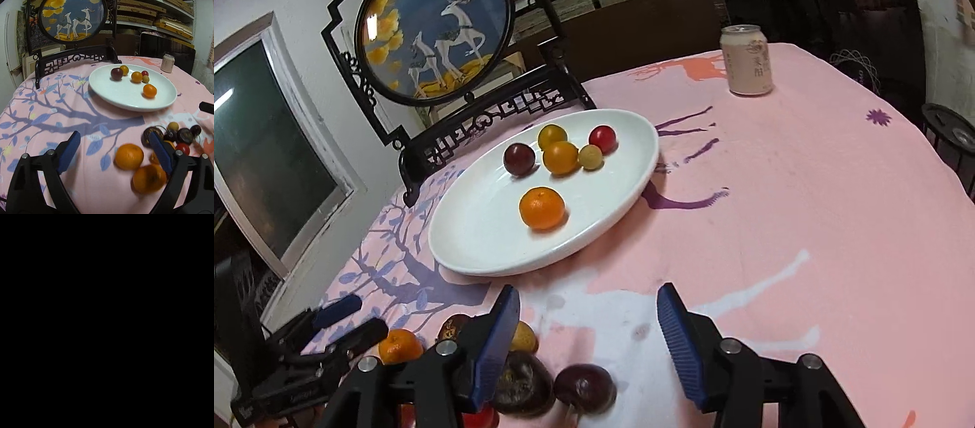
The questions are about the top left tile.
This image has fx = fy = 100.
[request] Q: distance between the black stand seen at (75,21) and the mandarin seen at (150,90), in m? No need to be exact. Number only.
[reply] 0.39
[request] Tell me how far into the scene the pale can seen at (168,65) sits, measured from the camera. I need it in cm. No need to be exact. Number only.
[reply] 43
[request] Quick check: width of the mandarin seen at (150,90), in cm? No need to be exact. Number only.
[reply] 4
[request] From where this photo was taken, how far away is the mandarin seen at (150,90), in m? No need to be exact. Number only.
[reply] 0.25
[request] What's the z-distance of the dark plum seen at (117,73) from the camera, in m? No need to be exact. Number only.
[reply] 0.30
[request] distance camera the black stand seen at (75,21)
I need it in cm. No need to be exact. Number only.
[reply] 28
